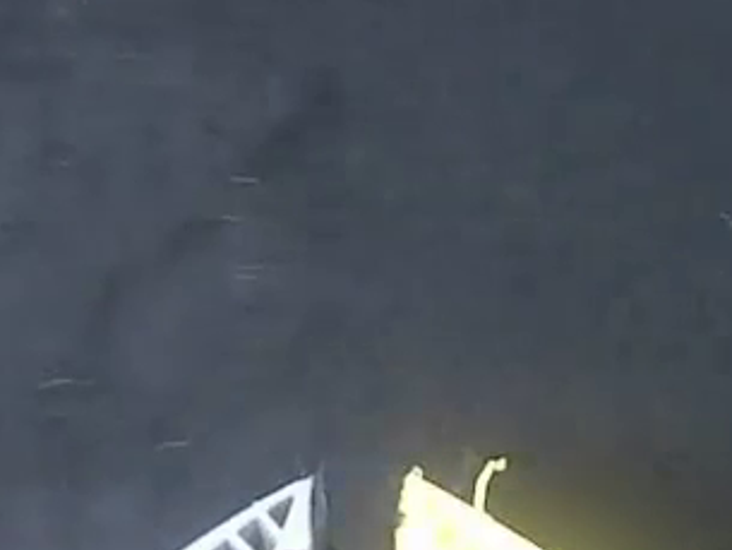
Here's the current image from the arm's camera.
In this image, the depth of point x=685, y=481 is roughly 17.5 cm.
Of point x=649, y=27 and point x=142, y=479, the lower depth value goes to point x=142, y=479.
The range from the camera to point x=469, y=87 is 20.9 cm.
